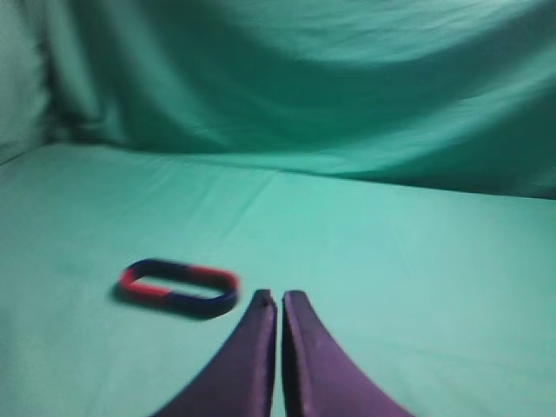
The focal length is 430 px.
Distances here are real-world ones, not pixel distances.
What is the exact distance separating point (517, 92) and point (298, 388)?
0.705 metres

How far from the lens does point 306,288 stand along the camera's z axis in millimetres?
526

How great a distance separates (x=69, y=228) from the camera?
66.1cm

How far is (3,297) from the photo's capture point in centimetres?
53.4

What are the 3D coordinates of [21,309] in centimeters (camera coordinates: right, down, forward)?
(-31.0, 14.0, 51.5)

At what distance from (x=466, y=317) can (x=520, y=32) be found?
414 millimetres

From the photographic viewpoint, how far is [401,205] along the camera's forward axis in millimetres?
680

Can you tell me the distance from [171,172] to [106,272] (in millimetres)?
279

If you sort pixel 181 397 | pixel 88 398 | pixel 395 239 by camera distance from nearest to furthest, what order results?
1. pixel 181 397
2. pixel 88 398
3. pixel 395 239

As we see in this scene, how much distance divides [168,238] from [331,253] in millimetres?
238

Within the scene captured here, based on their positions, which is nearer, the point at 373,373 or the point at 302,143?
the point at 373,373

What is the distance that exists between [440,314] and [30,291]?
1.639ft

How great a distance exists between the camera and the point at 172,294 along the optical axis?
51.2 centimetres

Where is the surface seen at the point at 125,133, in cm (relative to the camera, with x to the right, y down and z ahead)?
(-33.7, -13.0, 93.4)

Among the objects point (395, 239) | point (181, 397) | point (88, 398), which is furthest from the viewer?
point (395, 239)

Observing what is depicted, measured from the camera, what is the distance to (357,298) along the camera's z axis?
510 millimetres

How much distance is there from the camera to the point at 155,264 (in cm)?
56.5

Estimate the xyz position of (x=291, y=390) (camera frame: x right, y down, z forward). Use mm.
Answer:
(2, 36, 78)

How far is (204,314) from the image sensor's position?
494mm

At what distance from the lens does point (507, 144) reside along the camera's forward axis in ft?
2.263

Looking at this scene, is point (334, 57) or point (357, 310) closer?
point (357, 310)

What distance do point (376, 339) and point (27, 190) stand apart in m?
0.659
